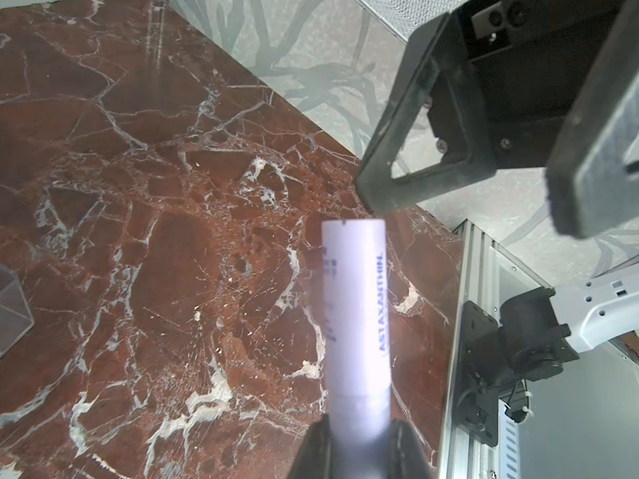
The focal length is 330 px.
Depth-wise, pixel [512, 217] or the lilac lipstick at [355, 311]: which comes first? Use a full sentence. From the camera's viewpoint, the closer of pixel [512, 217] and the lilac lipstick at [355, 311] is the lilac lipstick at [355, 311].
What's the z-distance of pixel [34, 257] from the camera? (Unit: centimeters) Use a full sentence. Pixel [34, 257] lies at roughly 31.9 cm from the camera.
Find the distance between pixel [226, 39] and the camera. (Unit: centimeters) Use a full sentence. The camera is separated from pixel [226, 39] by 68.9 cm.
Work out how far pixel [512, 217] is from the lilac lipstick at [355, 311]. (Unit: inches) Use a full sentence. Going straight from pixel [512, 217] to the lilac lipstick at [355, 311] covers 27.5 in.
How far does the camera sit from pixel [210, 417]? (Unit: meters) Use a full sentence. Relative to the camera, pixel [210, 417] sits at a depth of 0.301 m.
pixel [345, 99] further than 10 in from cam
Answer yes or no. Yes.
